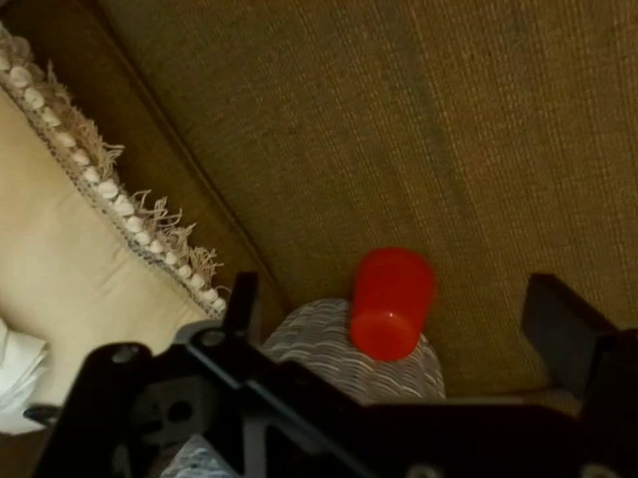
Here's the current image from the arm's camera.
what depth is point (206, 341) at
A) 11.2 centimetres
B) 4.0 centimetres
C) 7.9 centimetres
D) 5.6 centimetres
A

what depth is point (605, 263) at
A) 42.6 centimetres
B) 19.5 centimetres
A

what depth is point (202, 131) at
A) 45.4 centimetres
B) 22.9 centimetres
A

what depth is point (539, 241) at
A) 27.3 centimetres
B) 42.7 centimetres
B

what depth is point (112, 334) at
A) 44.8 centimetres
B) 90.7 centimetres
A

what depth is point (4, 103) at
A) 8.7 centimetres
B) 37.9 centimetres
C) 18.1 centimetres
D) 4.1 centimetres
B

